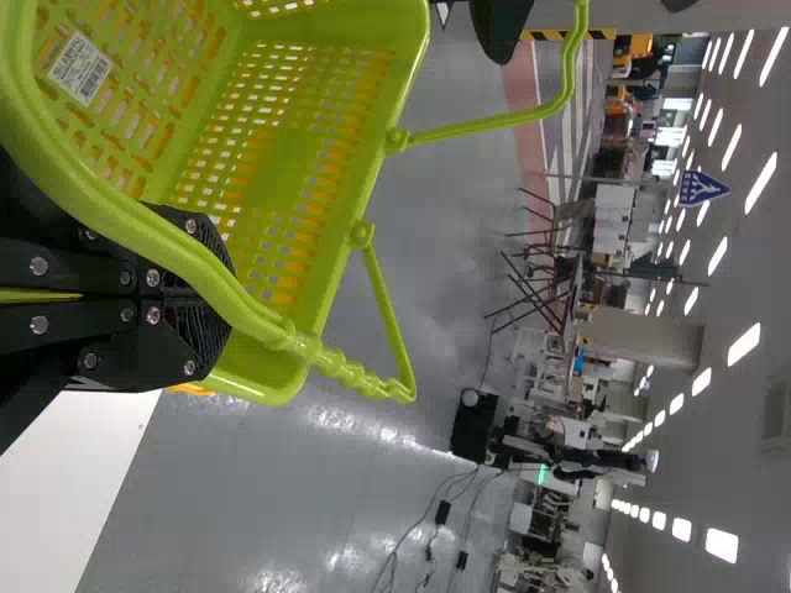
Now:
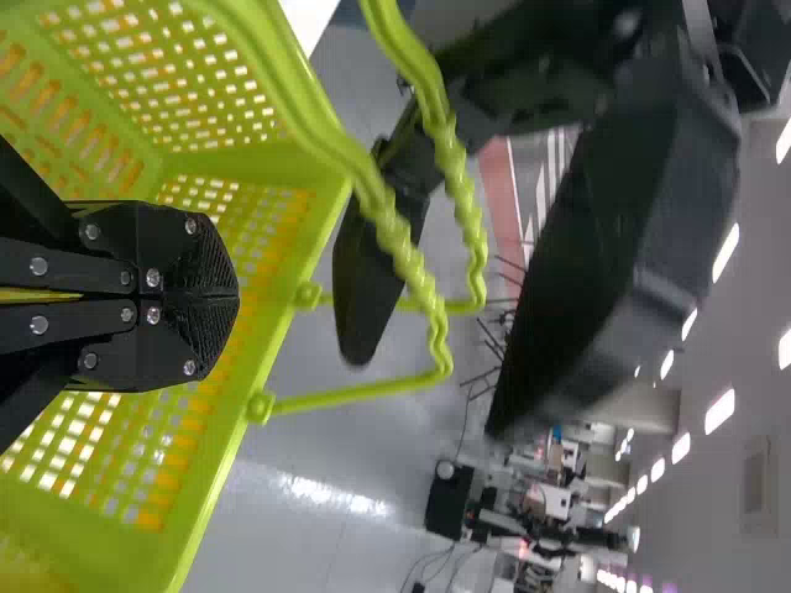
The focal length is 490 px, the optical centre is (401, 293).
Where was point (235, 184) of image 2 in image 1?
[315, 46]
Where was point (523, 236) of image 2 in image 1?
[548, 169]
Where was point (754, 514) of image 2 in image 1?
[774, 440]
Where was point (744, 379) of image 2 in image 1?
[771, 316]
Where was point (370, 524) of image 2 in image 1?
[399, 446]
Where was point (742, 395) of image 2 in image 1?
[768, 330]
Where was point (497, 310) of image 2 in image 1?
[521, 244]
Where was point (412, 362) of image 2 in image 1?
[438, 293]
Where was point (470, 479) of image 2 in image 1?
[494, 406]
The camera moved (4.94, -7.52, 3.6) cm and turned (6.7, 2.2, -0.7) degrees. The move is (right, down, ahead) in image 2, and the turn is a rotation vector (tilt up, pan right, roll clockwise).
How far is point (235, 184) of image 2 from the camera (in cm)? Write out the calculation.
In image 1: (315, 46)
Lens distortion: small
Corrected for the turn = (315, 46) rotated by (-6.7, -2.2, 0.7) degrees = (303, 112)
Disparity in y = 112 − 184 = -72 px
Pixels from centre = 112 − 293 = -181 px
Depth = (focal length × move down − pixels from centre × move ahead) ÷ disparity = (490 × (-7.52) − (-181) × 3.6) ÷ (-72) = (-3684.8 − (-651.6)) ÷ (-72) = -3033.2 ÷ (-72) = 42.1 cm
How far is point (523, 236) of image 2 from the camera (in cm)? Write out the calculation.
In image 1: (548, 169)
Lens distortion: small
Corrected for the turn = (548, 169) rotated by (-6.7, -2.2, 0.7) degrees = (526, 231)
Disparity in y = 231 − 236 = -5 px, too small to triangulate
Estimated depth ≈ 635.4 cm
